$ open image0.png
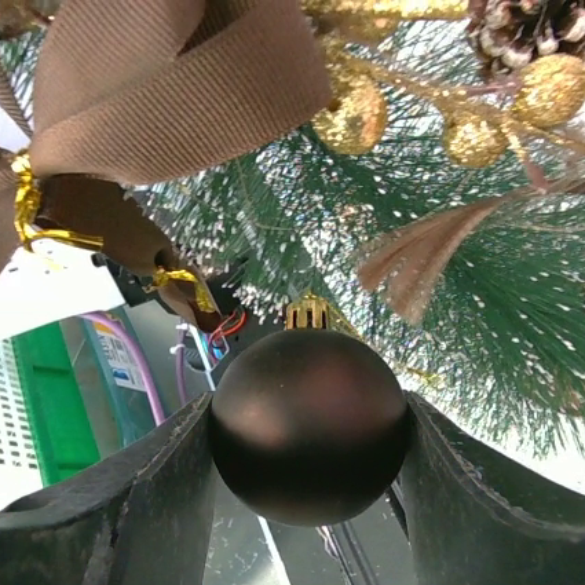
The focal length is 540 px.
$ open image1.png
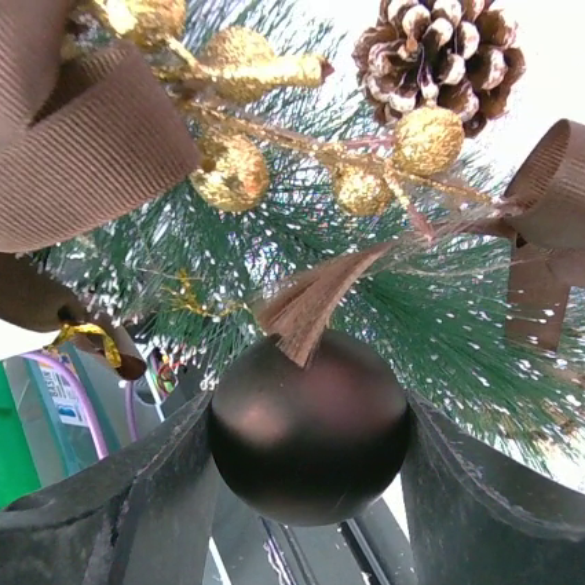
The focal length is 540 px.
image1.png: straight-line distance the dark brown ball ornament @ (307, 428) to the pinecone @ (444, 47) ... 8.6 centimeters
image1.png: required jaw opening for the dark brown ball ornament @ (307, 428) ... 4.7 centimeters
